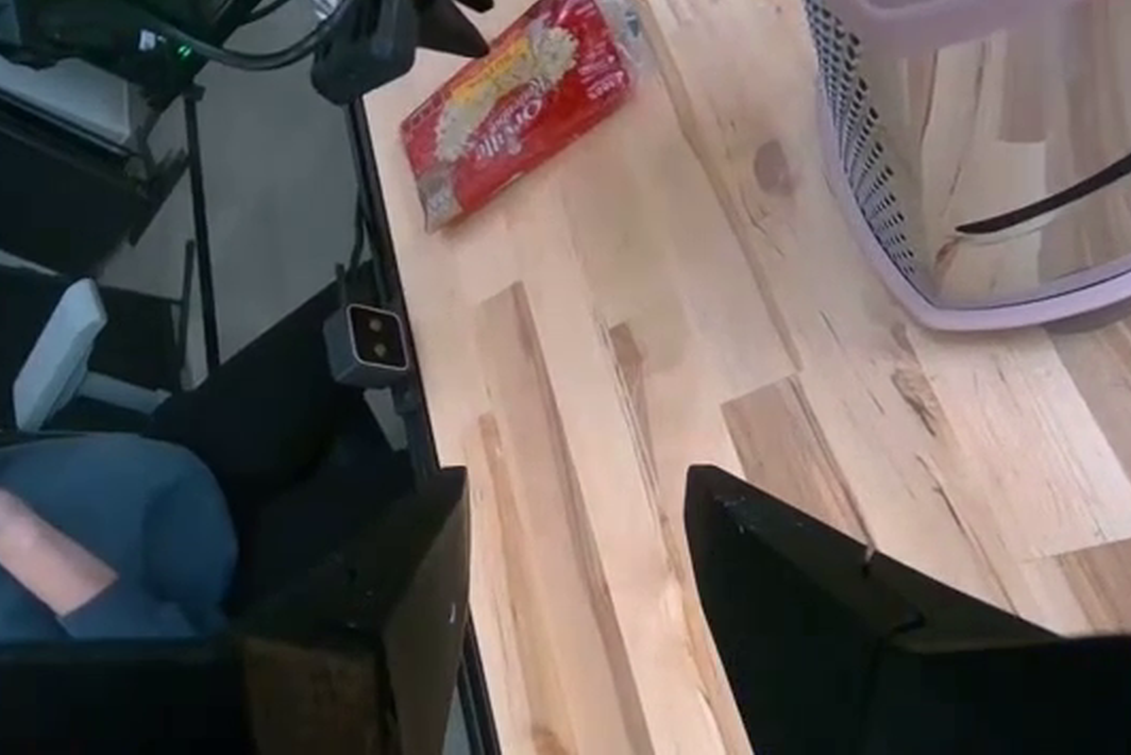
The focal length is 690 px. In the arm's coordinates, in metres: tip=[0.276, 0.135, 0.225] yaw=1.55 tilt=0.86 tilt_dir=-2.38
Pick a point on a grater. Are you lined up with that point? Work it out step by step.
Grater: at (1006, 94)
Going straight down, the gripper lands at: (908, 510)
Offset right in the picture ~ 0.058 m
Offset up in the picture ~ 0.086 m
Picture right, in the arm's axes = (cos(yaw), sin(yaw)) = (cos(1.55), sin(1.55)) = (0.021, 1.000)
Picture up, in the arm's axes = (-sin(yaw), cos(yaw)) = (-1.000, 0.021)
Move = offset right * picture right + offset up * picture up = 0.058 * (0.021, 1.000) + 0.086 * (-1.000, 0.021) = (-0.085, 0.060) m
Target = tip + move = (0.276, 0.135) + (-0.085, 0.060) = (0.191, 0.195) m
Length of the move = sqrt((-0.085)**2 + 0.060**2) = 0.104 m
Lined up (within 0.02 m)? 0.104 >= 0.02, so no
